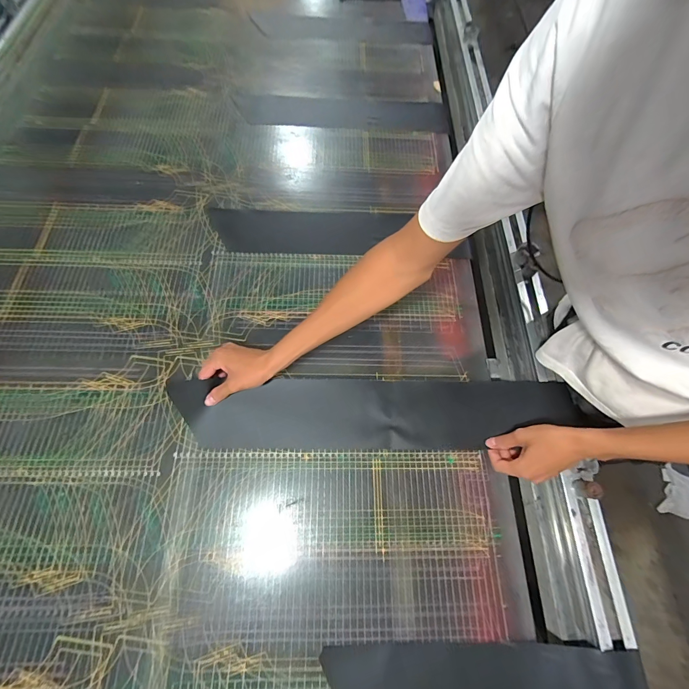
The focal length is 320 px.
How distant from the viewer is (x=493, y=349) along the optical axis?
64.7 cm

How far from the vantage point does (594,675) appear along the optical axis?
41.2 cm

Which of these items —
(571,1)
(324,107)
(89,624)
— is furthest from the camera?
(324,107)

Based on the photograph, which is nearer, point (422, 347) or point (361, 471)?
point (361, 471)

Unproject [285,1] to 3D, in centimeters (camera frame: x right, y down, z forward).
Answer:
(-19.5, -113.1, 107.0)

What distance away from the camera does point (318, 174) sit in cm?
75.6

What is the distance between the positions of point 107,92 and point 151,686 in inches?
46.82

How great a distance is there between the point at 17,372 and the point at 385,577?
2.250 ft

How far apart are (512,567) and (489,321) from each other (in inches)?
16.32

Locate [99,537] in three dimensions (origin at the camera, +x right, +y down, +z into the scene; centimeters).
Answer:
(-35.6, 28.0, 47.1)

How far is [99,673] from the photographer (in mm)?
418

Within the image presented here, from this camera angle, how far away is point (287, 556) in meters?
0.472

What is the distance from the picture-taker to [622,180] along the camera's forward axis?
239 millimetres

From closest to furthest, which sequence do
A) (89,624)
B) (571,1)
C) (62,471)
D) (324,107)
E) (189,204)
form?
(571,1)
(89,624)
(62,471)
(189,204)
(324,107)

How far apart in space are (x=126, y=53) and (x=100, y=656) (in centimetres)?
131.6

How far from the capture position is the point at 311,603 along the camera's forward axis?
453 mm

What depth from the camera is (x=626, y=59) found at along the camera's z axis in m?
0.193

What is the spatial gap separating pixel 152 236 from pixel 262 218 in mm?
223

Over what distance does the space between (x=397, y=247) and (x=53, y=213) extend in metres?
0.741

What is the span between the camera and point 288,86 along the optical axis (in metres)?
0.872

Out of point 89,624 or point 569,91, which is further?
point 89,624

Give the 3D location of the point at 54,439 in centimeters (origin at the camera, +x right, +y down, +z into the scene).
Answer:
(-46.1, 15.2, 51.7)

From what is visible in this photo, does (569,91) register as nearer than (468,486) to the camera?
Yes
